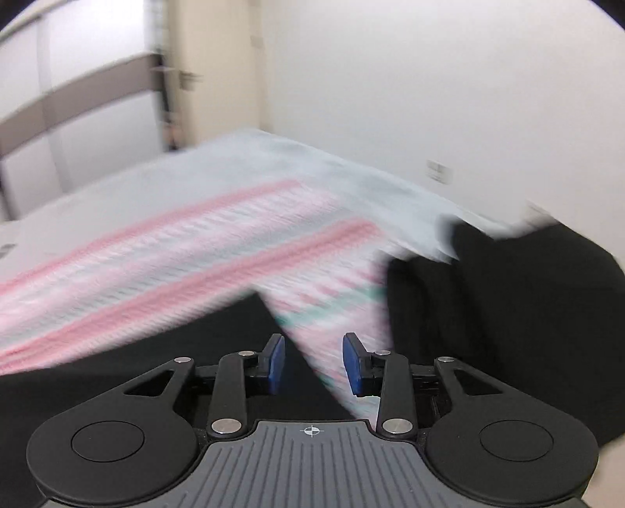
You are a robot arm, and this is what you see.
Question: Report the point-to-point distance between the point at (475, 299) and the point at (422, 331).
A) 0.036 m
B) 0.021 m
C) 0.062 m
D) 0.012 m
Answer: C)

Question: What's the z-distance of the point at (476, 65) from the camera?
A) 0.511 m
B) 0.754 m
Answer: B)

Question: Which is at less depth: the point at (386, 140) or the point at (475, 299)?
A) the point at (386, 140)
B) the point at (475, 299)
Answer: B)

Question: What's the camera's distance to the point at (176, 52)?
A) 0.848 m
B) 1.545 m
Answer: B)

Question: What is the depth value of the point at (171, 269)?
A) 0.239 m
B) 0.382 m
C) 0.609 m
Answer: B)

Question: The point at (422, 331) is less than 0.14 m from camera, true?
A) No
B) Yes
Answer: A)

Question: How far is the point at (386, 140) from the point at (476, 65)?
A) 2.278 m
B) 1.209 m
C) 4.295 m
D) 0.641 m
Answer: D)

